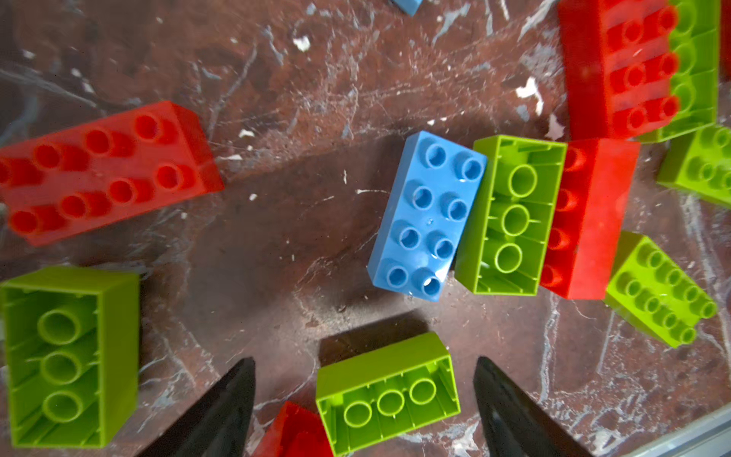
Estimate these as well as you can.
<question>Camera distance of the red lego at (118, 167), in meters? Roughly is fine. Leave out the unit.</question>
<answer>0.09</answer>
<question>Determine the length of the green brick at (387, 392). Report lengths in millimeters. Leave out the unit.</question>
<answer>64</answer>
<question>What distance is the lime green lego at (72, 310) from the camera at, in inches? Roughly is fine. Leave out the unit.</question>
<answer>4</answer>
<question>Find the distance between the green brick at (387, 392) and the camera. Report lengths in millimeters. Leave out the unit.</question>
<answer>119</answer>
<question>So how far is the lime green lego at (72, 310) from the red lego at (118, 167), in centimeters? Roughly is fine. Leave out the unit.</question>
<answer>5</answer>
